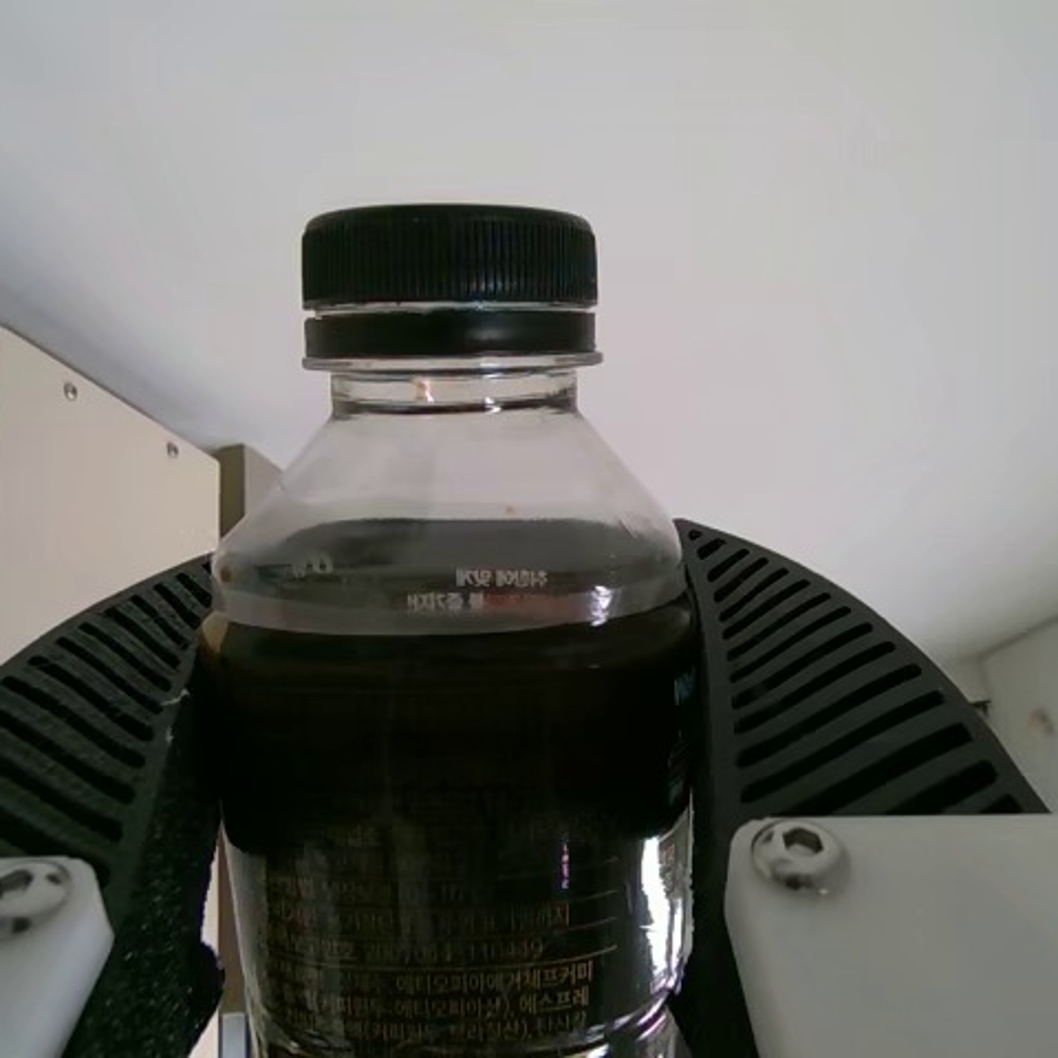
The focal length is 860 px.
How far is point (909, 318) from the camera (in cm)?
66.0
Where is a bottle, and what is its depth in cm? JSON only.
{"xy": [448, 644], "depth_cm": 8.8}
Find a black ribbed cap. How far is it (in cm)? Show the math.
Location: (373, 254)
Opposite edges: (449, 205), (449, 300)
Size in pixels = 300 - 205 = 95 px
Real size ≈ 1.1 cm
Distance from the camera = focal length · real size / size in pixels = 860 · 1.1 / 95 = 10.0 cm
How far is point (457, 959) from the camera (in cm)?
9.1
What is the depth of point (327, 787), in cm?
9.0
